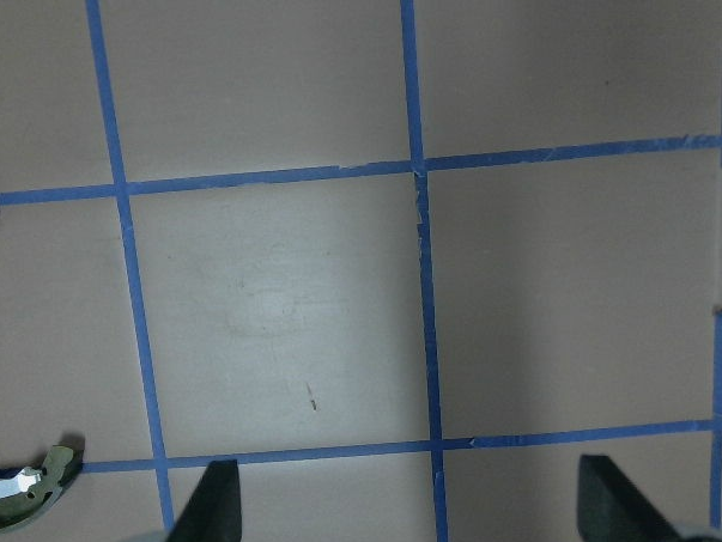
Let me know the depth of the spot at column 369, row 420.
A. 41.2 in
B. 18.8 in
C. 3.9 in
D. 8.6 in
B
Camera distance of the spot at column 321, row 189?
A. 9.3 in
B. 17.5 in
B
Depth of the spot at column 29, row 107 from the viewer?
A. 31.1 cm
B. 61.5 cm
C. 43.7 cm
C
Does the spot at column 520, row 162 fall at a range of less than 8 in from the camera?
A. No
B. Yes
A
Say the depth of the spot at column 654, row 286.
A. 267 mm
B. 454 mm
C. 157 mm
B
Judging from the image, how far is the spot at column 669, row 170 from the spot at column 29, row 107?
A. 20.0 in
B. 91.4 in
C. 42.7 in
A
